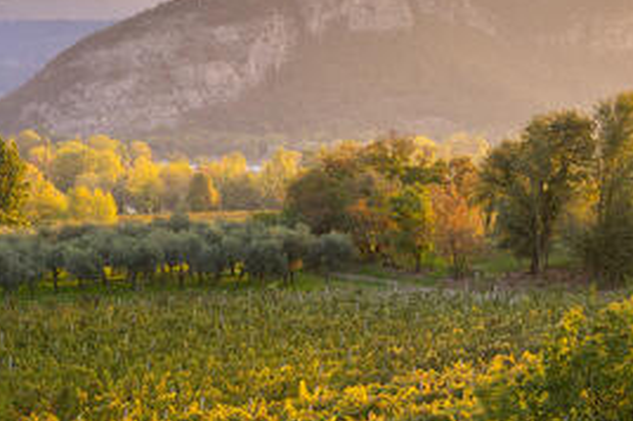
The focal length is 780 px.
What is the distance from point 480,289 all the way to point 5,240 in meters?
42.6

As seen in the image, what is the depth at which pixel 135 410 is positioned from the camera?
32.4m

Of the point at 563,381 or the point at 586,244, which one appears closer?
the point at 563,381

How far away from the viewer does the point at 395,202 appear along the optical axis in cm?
7866

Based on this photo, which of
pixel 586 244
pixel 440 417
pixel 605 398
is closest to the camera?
pixel 605 398

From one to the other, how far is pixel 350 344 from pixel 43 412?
61.5 feet

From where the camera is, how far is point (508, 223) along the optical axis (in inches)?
2952

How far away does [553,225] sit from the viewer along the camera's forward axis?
72.4m

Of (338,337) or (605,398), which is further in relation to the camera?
(338,337)

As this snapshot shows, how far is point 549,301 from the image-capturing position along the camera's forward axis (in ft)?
191

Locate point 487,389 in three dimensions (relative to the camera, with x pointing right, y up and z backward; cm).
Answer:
(444, -466, -2023)

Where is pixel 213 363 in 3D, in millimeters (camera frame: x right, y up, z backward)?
(-5356, -7953, -39907)

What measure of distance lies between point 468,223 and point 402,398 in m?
42.4

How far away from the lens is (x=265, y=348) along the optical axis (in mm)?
43640

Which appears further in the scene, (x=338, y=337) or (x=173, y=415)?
(x=338, y=337)

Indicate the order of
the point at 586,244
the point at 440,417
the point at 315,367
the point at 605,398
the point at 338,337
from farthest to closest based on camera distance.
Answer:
the point at 586,244
the point at 338,337
the point at 315,367
the point at 440,417
the point at 605,398

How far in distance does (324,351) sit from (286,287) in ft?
93.2

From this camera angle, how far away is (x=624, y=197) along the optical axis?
224 feet

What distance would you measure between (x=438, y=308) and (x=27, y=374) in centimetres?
2909

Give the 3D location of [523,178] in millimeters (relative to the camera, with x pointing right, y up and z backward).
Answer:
(18777, 2711, -73254)

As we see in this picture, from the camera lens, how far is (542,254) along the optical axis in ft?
241

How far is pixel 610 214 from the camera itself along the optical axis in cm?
6867

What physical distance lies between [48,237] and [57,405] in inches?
1716
